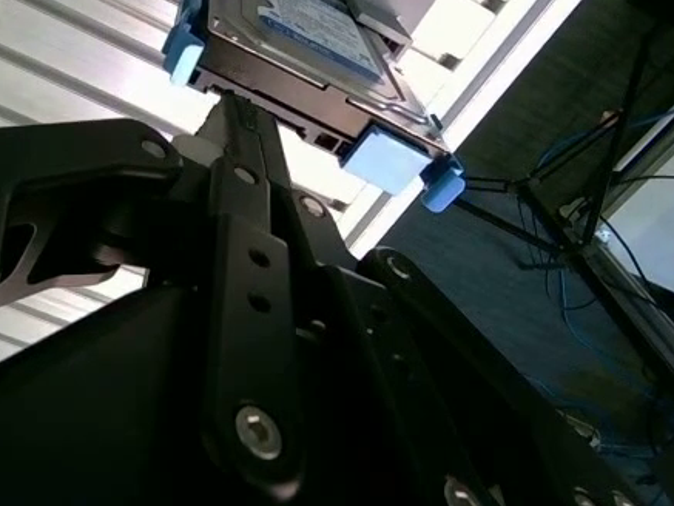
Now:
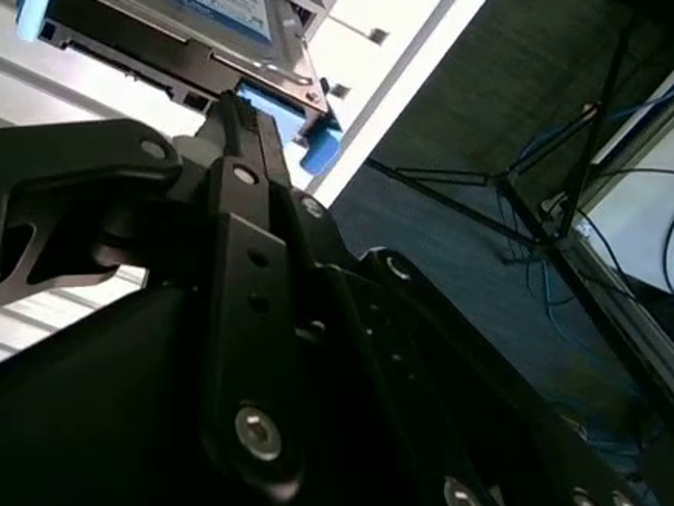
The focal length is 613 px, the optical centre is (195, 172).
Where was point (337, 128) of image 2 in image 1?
[456, 167]
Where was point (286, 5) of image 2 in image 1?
[376, 37]
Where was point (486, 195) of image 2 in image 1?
[506, 201]
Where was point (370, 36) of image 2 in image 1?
[441, 61]
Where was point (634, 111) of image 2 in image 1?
[657, 120]
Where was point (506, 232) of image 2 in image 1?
[527, 237]
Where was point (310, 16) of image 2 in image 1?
[398, 47]
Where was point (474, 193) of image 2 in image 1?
[494, 199]
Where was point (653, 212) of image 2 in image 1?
[672, 218]
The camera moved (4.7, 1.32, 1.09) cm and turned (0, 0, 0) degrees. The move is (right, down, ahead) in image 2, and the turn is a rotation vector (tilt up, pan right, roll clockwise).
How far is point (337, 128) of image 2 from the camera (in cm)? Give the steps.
Same point in image 1: (456, 167)
Lens distortion: small
Without the rotation = (456, 167) rotated by (0, 0, 0) degrees = (456, 167)
Disparity in x = 456 - 337 = 119 px
Pixels from centre = 456 - 195 = 261 px
Depth = (focal length * move right - pixels from centre * move ahead) / disparity = (613 * 4.7 - 261 * 1.09) / 119 = (2881.1 - 284.49) / 119 = 2596.61 / 119 = 21.8 cm
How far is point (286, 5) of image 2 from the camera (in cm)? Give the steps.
Same point in image 1: (376, 37)
Lens distortion: small
Without the rotation = (376, 37) rotated by (0, 0, 0) degrees = (376, 37)
Disparity in x = 376 - 286 = 90 px
Pixels from centre = 376 - 195 = 181 px
Depth = (focal length * move right - pixels from centre * move ahead) / disparity = (613 * 4.7 - 181 * 1.09) / 90 = (2881.1 - 197.29) / 90 = 2683.81 / 90 = 29.8 cm
